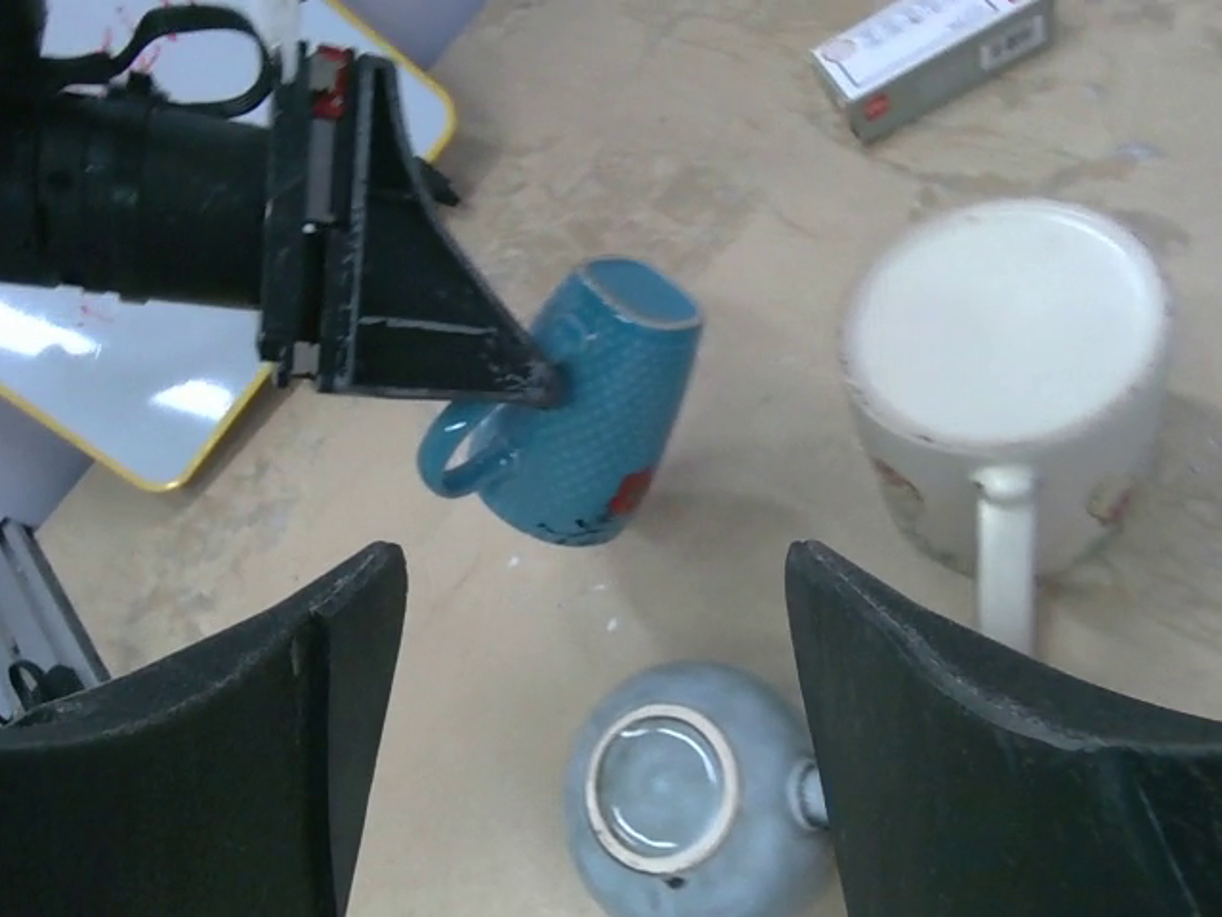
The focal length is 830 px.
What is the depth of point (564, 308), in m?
0.312
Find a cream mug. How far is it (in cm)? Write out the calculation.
Location: (1012, 306)
Edges: (857, 293), (1134, 486)
Span in pixels = √((1134 - 857)² + (486 - 293)²) = 338 px
True span ≈ 11.4 cm
Distance from the camera = focal length · true span / span in pixels = 830 · 11.4 / 338 = 28.0 cm
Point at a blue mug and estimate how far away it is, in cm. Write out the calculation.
Location: (556, 469)
Edges: (508, 520), (637, 262)
Span in pixels = √((637 - 508)² + (520 - 262)²) = 288 px
True span ≈ 11.5 cm
Distance from the camera = focal length · true span / span in pixels = 830 · 11.5 / 288 = 33.1 cm
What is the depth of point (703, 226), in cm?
49.2
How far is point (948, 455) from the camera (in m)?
0.256
